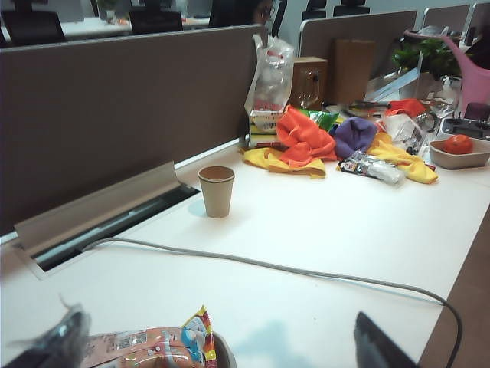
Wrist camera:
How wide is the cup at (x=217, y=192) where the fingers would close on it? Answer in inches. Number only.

2.6

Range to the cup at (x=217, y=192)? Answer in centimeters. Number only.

72.7

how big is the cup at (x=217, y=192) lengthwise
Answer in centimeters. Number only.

11.5

